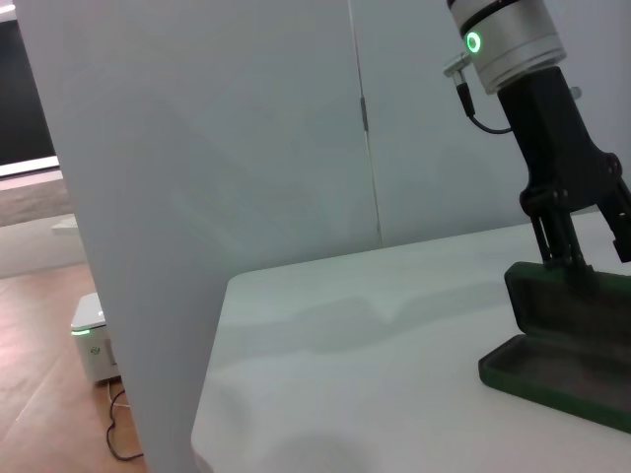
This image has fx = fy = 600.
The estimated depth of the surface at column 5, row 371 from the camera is 218.2 centimetres.
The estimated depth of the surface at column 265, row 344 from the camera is 59.4 centimetres.
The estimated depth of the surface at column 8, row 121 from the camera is 374.2 centimetres.
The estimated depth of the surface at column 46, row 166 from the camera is 419.1 centimetres.
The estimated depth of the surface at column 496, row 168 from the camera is 85.5 centimetres.
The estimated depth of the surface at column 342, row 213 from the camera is 84.0 centimetres.
